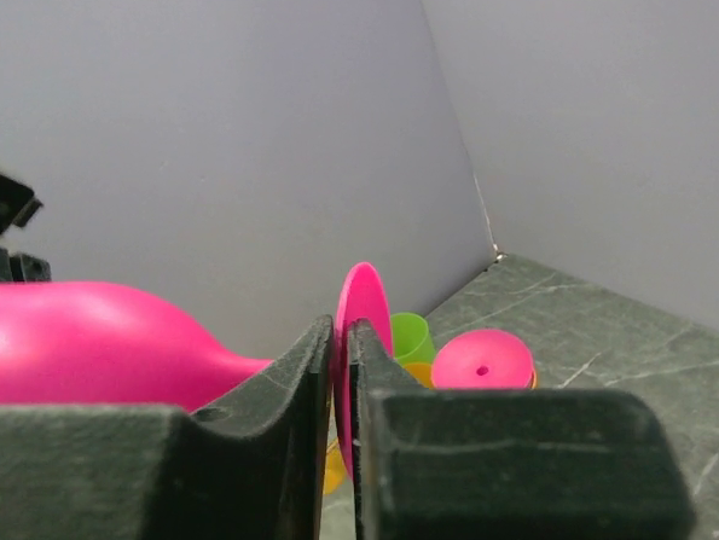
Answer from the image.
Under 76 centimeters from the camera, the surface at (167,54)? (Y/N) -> Y
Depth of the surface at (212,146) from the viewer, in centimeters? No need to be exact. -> 63 centimeters
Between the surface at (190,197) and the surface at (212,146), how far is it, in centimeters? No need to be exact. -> 7 centimeters
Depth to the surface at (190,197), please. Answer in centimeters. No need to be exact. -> 64 centimeters
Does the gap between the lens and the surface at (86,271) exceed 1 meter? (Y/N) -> N
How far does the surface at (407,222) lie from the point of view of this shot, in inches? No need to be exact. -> 33 inches
